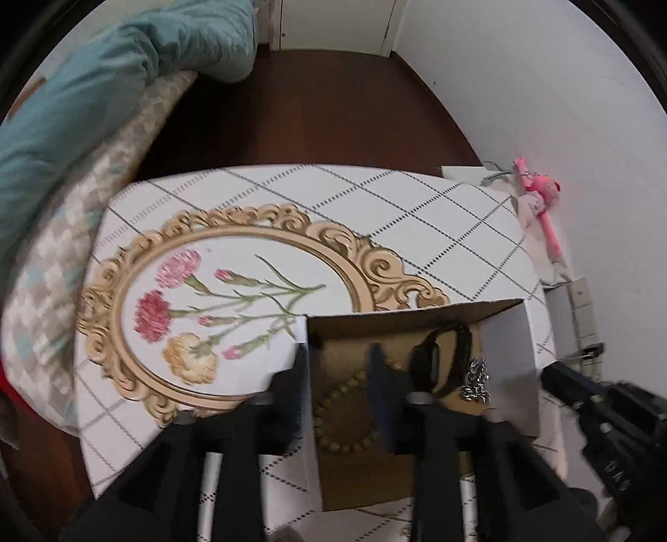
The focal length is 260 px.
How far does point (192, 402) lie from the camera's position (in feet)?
0.56

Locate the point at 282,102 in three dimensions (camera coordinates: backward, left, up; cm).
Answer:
(-98.4, 25.7, 86.9)

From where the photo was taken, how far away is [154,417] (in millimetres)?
159

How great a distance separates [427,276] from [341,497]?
22.0 centimetres

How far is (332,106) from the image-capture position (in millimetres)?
1011

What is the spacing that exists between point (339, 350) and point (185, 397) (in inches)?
5.44

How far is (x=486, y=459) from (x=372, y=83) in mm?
1678

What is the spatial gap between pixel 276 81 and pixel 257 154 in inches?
26.23

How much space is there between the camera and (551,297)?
623 millimetres

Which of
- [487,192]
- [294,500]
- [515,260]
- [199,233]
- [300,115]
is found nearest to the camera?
[294,500]

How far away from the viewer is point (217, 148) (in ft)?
2.74

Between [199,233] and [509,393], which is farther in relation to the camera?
[199,233]

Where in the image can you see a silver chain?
(475, 382)

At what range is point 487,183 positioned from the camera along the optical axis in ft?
2.10

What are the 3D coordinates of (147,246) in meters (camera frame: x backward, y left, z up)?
(-0.211, 0.195, 0.039)

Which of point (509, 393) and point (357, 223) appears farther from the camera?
point (357, 223)

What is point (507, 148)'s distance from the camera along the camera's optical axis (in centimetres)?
71.4

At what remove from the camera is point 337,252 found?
0.24 metres
